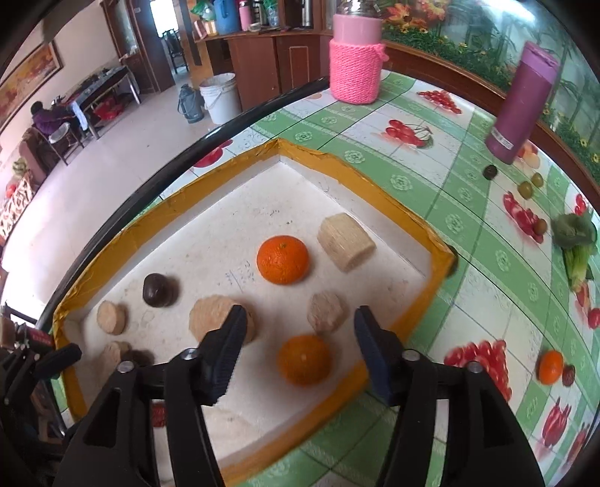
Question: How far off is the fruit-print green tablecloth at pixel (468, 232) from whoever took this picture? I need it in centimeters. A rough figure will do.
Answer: Roughly 18 cm.

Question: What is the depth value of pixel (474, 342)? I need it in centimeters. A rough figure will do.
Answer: Roughly 13 cm.

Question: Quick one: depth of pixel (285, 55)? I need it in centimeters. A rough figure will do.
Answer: Roughly 94 cm.

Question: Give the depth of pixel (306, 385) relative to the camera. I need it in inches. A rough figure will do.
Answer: Roughly 5 in.

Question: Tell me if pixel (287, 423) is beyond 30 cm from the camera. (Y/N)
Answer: N.

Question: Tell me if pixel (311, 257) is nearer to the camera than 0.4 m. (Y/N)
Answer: Y.

